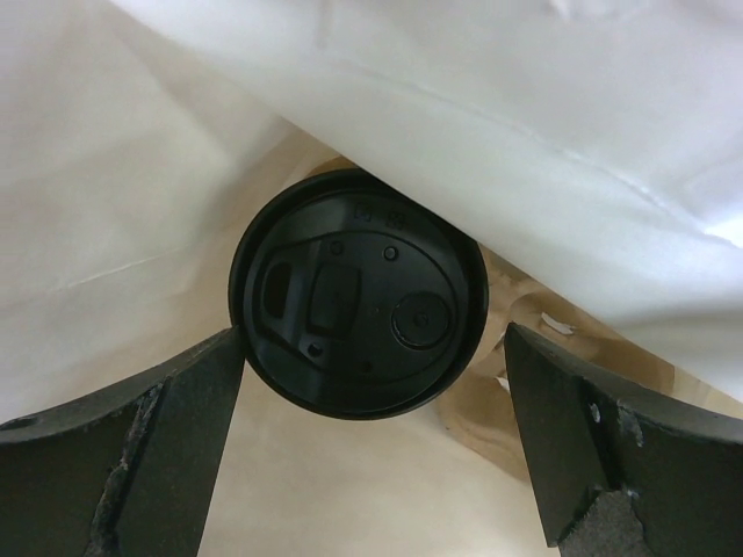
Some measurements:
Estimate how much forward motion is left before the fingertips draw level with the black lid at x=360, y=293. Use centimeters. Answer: 0.7 centimeters
